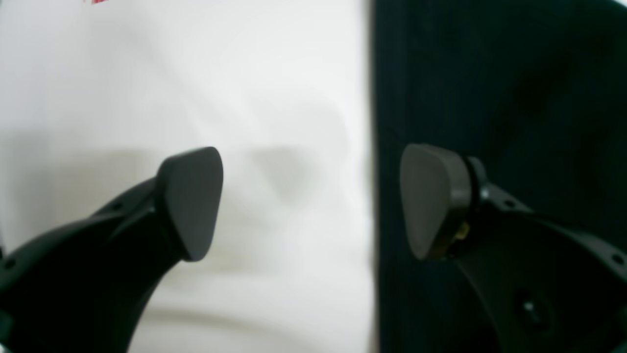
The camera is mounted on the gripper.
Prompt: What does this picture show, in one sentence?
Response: It shows an open gripper in front of a blurry white, fabric-like surface that meets a very dark one on the right.

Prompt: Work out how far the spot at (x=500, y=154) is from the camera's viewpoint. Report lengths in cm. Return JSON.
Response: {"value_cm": 18}

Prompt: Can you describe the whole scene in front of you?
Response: Your two dark gripper fingers are open, reaching in from the left and right sides. Beyond them, a blurry white surface that looks like fabric fills the left and middle of the view, with a small red mark near the top edge. A very dark, fabric-like area covers the right side, meeting the white along a nearly straight vertical edge.

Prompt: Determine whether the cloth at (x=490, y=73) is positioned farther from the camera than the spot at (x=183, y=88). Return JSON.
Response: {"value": false}

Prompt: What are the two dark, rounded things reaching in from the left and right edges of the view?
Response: Your gripper's fingers

